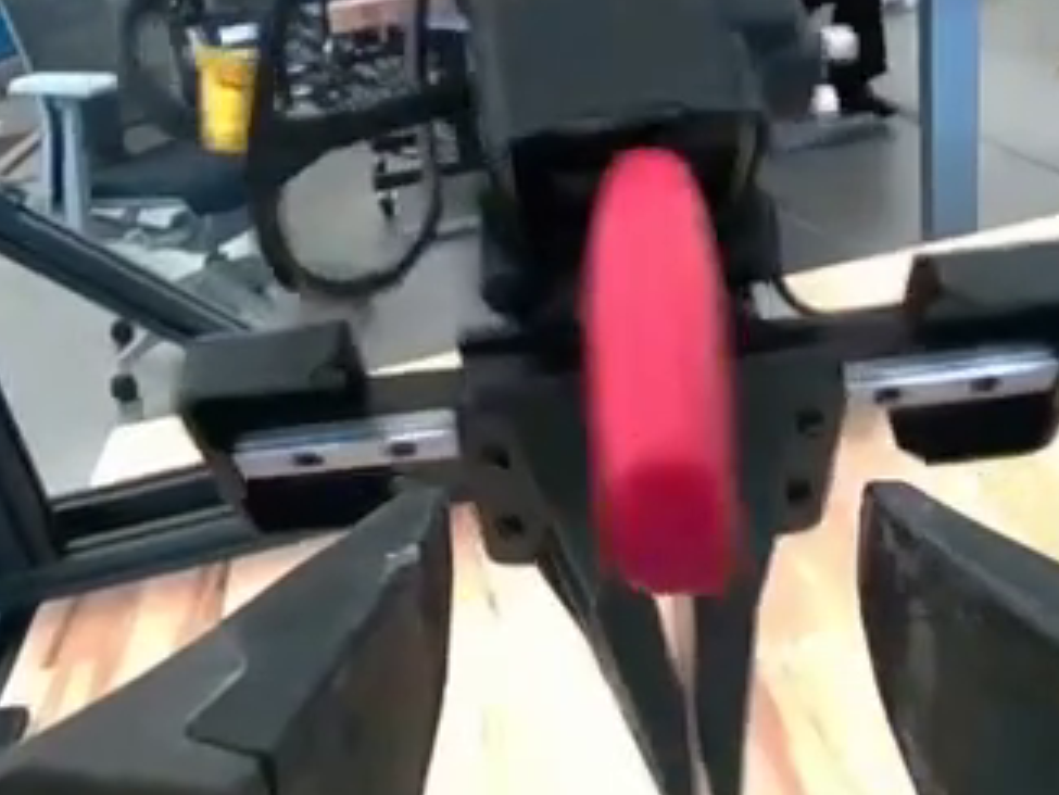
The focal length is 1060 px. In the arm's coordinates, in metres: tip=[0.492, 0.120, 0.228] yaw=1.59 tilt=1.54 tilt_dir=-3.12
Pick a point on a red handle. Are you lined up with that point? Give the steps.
Red handle: pixel (659, 408)
Spot straight below the gripper: (659, 529)
Error right in the image ~ 0.002 m
Error up in the image ~ 0.006 m
Image right, in the arm's axes = (cos(yaw), sin(yaw)) = (cos(1.59), sin(1.59)) = (-0.019, 1.000)
Image up, in the arm's axes = (-sin(yaw), cos(yaw)) = (-1.000, -0.019)
Move = error right * image right + error up * image up = 0.002 * (-0.019, 1.000) + 0.006 * (-1.000, -0.019) = (-0.006, 0.002) m
New position = tip + move = (0.492, 0.120) + (-0.006, 0.002) = (0.486, 0.122) m
Length of the move = sqrt((-0.006)**2 + 0.002**2) = 0.006 m
Lined up (within 0.02 m)? 0.006 < 0.02, so yes
